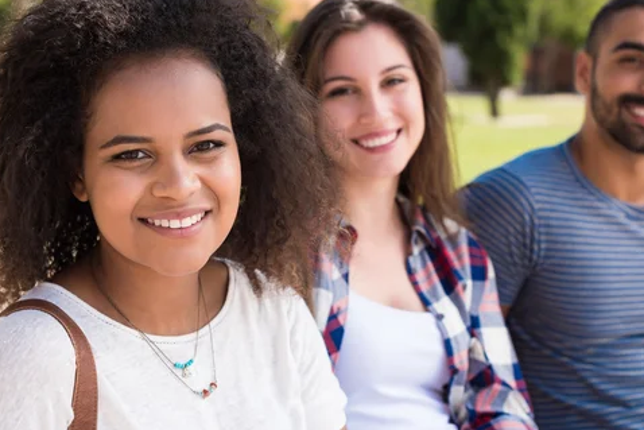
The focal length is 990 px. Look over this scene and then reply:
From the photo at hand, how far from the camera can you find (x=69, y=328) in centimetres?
176

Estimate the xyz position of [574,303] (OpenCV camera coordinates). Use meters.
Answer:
(0.72, 0.25, 2.85)

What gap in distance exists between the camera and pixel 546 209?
9.51 ft

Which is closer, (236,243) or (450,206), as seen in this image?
(236,243)

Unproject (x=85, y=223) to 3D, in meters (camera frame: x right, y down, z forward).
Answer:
(-0.50, 0.02, 2.08)

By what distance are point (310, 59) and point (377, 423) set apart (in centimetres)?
99

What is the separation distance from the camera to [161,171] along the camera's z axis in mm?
1837

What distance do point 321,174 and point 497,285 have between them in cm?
85

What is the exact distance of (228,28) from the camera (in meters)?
2.02

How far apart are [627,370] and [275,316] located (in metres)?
1.24

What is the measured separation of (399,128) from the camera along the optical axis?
107 inches

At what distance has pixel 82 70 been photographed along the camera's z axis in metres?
1.86

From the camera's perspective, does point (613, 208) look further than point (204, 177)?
Yes

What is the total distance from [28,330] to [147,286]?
0.30 metres

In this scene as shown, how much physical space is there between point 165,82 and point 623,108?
173 centimetres

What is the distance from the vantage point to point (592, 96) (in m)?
3.17

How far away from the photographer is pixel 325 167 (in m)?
2.34

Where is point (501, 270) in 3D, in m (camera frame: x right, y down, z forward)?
(0.52, 0.16, 2.87)

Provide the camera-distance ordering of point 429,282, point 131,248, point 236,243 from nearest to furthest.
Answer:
1. point 131,248
2. point 236,243
3. point 429,282

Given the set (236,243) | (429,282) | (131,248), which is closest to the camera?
(131,248)

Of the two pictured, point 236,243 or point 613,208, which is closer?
point 236,243

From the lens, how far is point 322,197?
2.27 meters

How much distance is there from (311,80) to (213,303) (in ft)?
2.86
